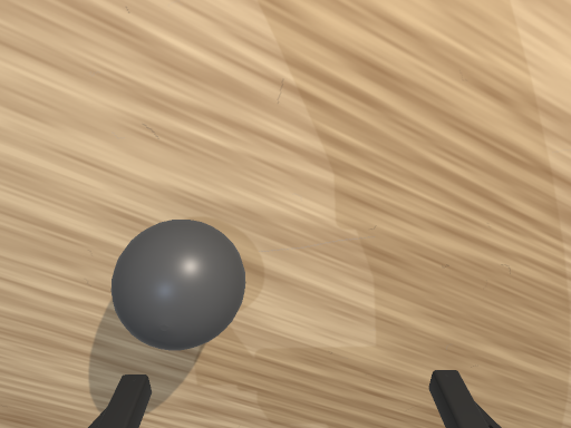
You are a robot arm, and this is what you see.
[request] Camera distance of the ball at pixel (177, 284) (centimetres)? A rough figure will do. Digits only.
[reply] 13
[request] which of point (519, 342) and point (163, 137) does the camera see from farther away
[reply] point (519, 342)
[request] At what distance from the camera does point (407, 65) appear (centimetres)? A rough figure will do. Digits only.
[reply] 15
